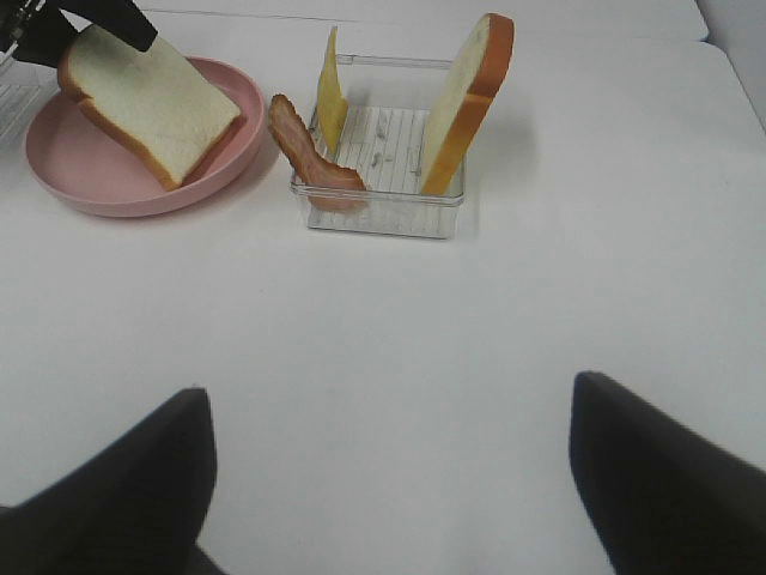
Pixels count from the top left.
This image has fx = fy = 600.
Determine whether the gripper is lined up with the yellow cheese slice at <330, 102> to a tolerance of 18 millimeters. no
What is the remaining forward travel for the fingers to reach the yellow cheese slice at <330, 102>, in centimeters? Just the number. 44.8
